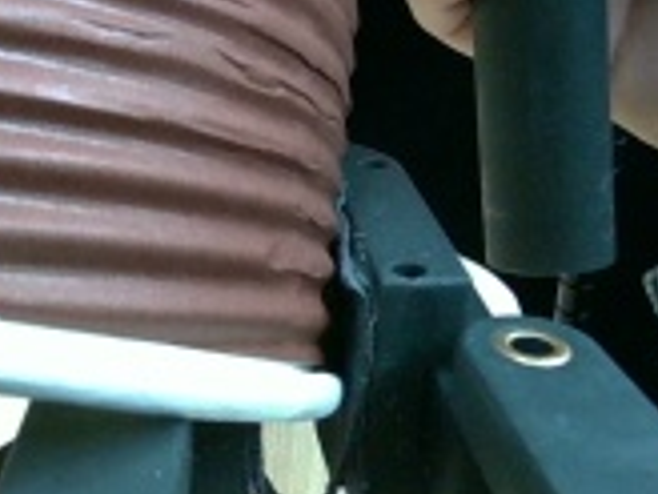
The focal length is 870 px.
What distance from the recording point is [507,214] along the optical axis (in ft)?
0.555

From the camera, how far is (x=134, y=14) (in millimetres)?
67

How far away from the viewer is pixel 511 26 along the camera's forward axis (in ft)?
0.522

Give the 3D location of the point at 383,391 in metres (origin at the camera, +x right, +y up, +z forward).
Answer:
(0.005, -0.014, 0.084)

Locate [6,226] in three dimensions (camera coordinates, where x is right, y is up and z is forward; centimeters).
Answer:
(-2.3, 0.1, 5.9)

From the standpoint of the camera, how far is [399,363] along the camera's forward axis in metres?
0.084

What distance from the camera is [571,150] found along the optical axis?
16.2 cm

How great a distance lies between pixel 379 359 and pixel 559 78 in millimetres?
93

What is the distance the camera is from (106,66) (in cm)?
6.5

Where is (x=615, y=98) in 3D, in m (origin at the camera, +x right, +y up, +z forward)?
(0.058, 0.030, 0.186)

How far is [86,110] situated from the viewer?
6.3 centimetres

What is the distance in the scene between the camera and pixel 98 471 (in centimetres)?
6.0

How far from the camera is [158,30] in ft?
0.224
